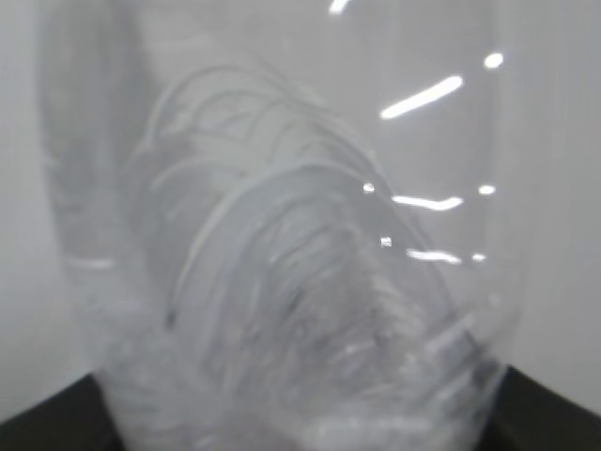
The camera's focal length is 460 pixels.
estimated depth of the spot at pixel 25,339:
27.6 cm
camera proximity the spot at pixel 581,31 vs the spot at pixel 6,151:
the spot at pixel 6,151
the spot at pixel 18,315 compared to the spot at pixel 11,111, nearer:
the spot at pixel 18,315
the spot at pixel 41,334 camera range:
28.5 cm
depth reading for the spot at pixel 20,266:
29.9 cm
